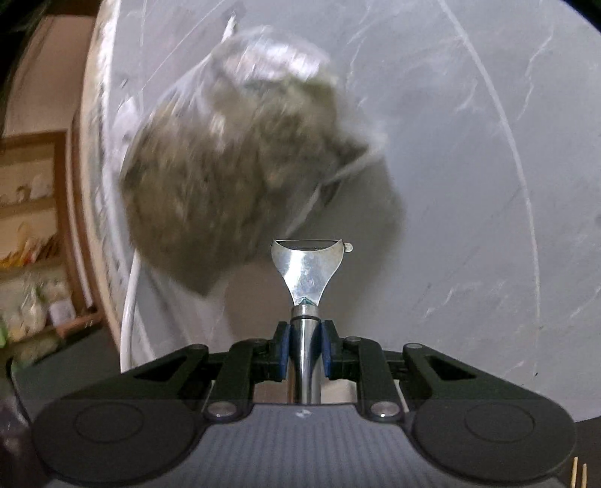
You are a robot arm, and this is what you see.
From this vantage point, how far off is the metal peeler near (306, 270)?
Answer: Roughly 15.0 centimeters.
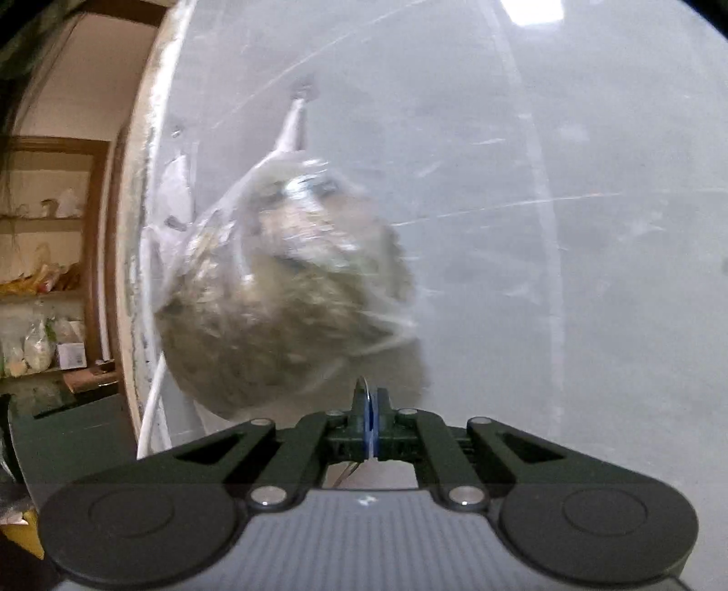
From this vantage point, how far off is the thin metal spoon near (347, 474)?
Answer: Roughly 38.1 centimeters.
